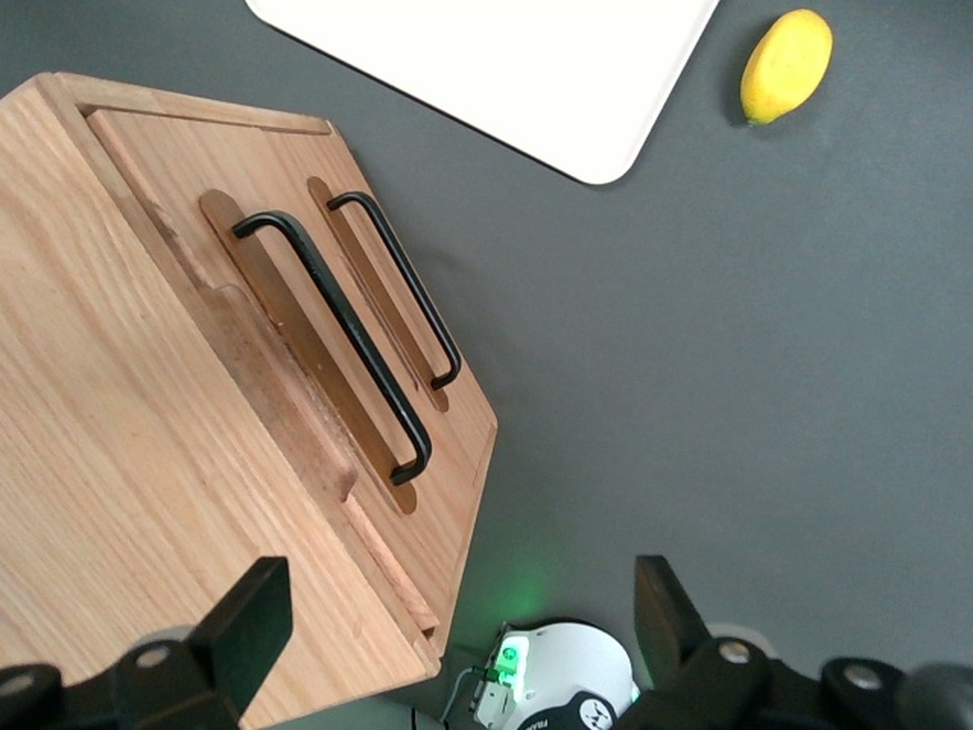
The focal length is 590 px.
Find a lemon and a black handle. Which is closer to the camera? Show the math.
Lemon: pixel (785, 69), depth ≈ 45.0 cm
Black handle: pixel (275, 219), depth ≈ 29.5 cm
Comparison: 29.5 < 45.0
Answer: black handle
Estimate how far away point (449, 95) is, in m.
0.52
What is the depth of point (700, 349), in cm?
57.9
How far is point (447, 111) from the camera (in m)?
0.53
